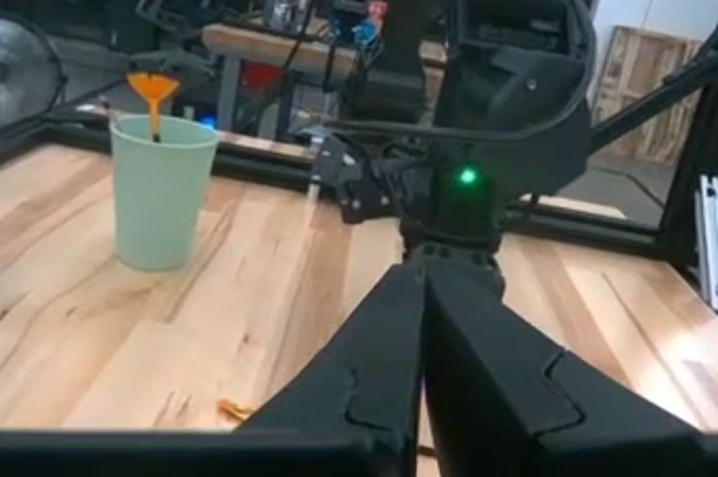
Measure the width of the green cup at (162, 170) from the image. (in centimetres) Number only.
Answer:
6.8
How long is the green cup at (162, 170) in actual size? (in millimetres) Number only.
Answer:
122
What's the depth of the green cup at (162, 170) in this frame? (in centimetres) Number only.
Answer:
49.5
